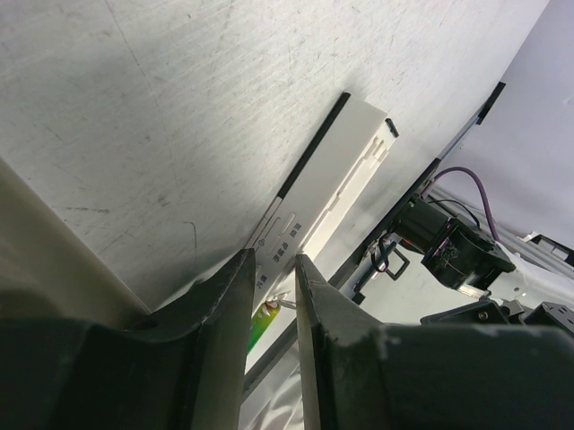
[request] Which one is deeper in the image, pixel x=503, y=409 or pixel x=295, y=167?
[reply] pixel x=295, y=167
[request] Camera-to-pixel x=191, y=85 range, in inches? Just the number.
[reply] 3.1
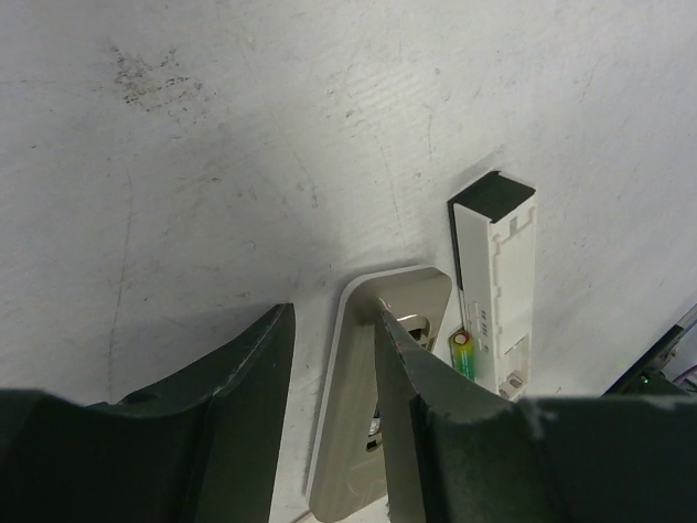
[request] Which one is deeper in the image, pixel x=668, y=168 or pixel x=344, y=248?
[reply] pixel x=668, y=168
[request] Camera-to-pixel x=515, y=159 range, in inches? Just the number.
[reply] 7.4
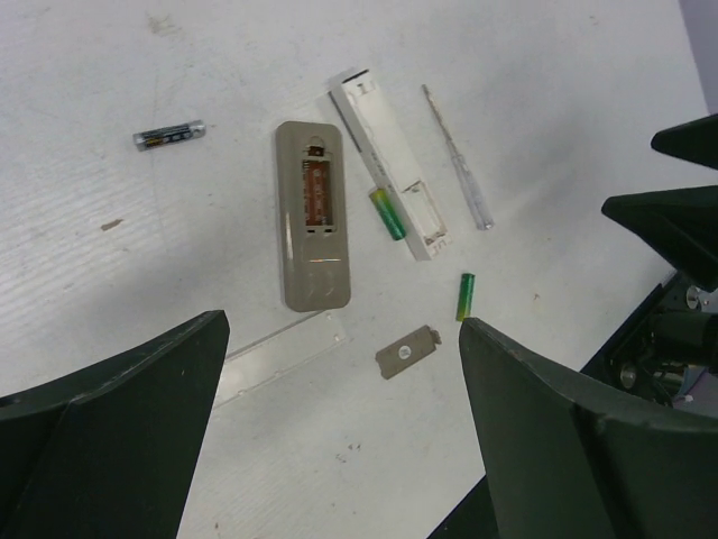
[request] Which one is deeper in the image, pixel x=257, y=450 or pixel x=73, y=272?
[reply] pixel x=257, y=450
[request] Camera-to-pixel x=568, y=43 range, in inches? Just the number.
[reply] 18.1
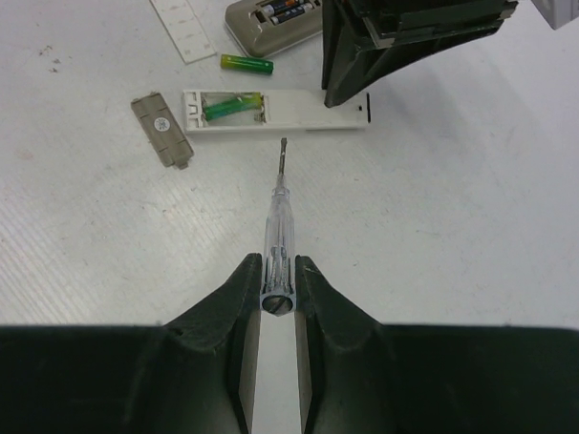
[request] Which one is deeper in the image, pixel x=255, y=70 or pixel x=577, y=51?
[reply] pixel x=577, y=51
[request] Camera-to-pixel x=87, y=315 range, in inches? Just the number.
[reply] 9.4
